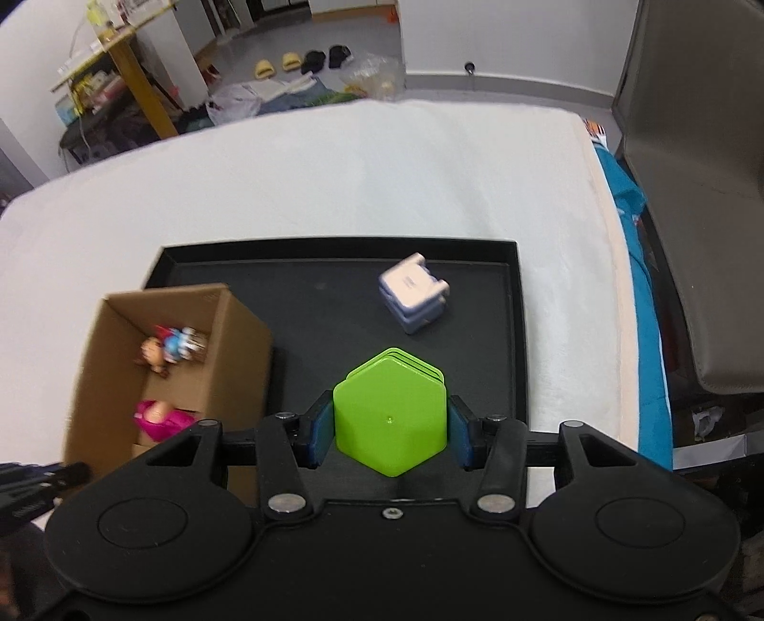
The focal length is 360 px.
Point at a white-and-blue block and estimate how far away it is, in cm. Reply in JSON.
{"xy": [413, 299], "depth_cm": 28.9}
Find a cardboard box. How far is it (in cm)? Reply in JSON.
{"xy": [239, 354], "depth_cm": 25.2}
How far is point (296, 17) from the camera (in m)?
2.03
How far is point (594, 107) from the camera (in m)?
1.19
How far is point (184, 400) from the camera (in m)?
0.30
